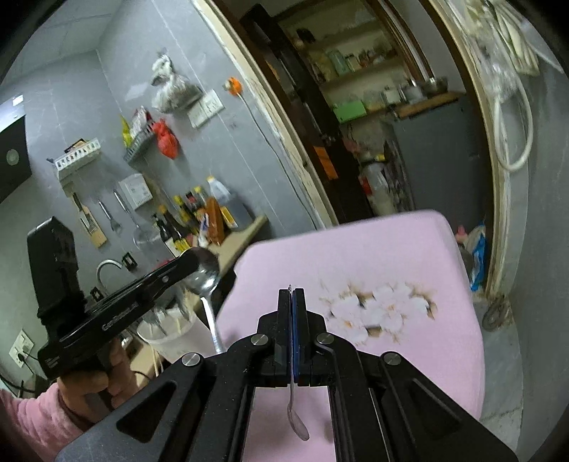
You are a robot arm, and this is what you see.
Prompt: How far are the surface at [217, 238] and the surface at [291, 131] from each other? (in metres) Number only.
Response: 0.499

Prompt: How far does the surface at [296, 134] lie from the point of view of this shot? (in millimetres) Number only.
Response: 705

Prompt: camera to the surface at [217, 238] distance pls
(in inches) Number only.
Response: 33.5

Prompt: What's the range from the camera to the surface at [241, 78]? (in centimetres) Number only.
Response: 58.3

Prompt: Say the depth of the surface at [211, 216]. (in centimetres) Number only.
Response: 83.9

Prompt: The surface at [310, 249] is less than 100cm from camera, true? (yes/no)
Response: yes

